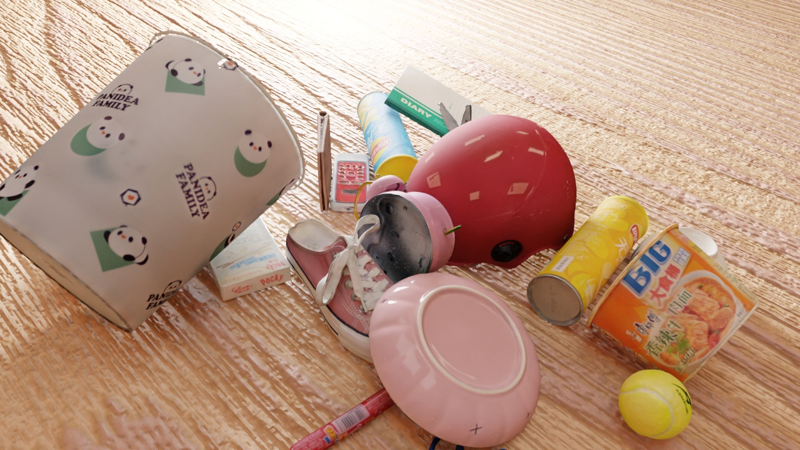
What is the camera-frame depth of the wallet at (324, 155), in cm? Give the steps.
Edge pixels: (322, 111), (326, 211)
Physical size across the line of sight ≈ 14.3 cm
Size in the image = √((326 − 322)² + (211 − 111)²) = 100 px
Focal length ≈ 570 px
Depth = focal length × physical size ÷ size in the image = 570 × 14.3 ÷ 100 = 81.5 cm
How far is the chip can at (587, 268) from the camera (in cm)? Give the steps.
Edge pixels: (632, 198), (541, 318)
Physical size across the line of sight ≈ 18.8 cm
Size in the image = √((632 − 541)² + (318 − 198)²) = 151 px
Depth = focal length × physical size ÷ size in the image = 570 × 18.8 ÷ 151 = 71.0 cm
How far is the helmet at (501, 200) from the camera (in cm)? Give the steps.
Edge pixels: (407, 190), (576, 190)
Physical size across the line of sight ≈ 22.0 cm
Size in the image = 576 − 407 = 169 px
Depth = focal length × physical size ÷ size in the image = 570 × 22.0 ÷ 169 = 74.2 cm
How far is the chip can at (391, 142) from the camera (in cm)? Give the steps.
Edge pixels: (380, 91), (404, 182)
Physical size across the line of sight ≈ 14.7 cm
Size in the image = √((404 − 380)² + (182 − 91)²) = 94 px
Depth = focal length × physical size ÷ size in the image = 570 × 14.7 ÷ 94 = 89.1 cm
